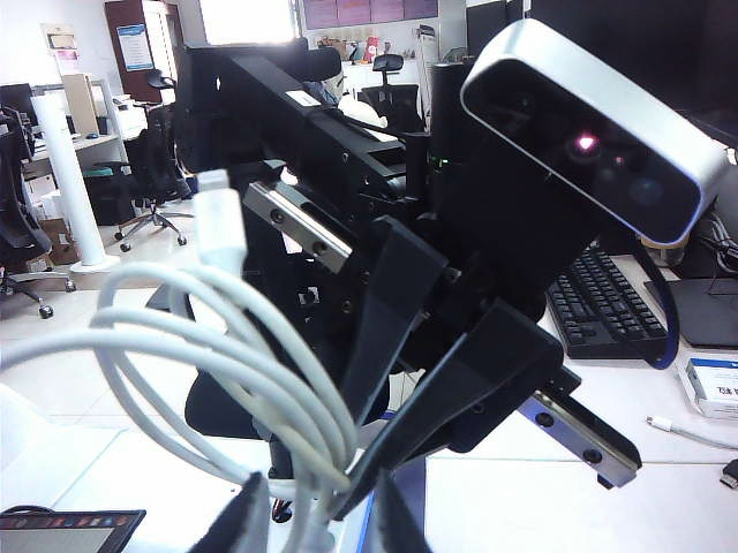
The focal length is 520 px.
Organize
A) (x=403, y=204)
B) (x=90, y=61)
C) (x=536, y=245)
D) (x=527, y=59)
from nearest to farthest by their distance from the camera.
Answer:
(x=527, y=59), (x=536, y=245), (x=403, y=204), (x=90, y=61)

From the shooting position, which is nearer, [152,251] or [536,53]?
[536,53]

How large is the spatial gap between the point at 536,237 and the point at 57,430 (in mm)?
730

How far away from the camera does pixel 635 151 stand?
13.6cm

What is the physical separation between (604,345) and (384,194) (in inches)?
21.91

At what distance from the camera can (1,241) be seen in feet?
9.87

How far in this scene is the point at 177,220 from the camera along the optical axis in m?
4.07

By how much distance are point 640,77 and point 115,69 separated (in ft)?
18.18

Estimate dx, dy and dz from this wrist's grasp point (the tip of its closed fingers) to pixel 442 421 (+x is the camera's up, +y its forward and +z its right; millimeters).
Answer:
(-4, 52, 28)

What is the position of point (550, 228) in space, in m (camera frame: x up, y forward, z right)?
(0.015, 0.170, 0.056)

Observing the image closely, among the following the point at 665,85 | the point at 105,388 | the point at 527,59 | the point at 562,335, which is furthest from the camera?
the point at 105,388

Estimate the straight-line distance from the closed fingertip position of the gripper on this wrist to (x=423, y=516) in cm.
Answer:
47.7

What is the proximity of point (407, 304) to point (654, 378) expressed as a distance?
65.7cm

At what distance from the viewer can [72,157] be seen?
344.2cm

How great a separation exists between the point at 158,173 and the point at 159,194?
15.2 centimetres

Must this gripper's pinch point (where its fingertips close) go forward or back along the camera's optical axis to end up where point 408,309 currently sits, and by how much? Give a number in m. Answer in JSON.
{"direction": "forward", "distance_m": 0.071}

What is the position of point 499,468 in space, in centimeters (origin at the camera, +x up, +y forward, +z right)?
(-21.0, 57.1, 13.5)

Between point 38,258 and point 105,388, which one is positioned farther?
point 38,258

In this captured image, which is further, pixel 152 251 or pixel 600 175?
pixel 152 251

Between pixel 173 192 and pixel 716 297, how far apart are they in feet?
12.03

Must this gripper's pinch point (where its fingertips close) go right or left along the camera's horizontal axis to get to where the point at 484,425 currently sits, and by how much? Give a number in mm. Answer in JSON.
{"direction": "right", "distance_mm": 44}

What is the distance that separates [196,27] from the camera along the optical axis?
19.829 feet

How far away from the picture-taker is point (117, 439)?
664mm

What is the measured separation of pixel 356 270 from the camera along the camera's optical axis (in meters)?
0.18

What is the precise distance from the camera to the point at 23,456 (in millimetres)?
643

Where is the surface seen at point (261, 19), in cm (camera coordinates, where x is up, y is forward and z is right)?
(306.6, 631.0, -137.1)

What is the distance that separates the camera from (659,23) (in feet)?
3.58
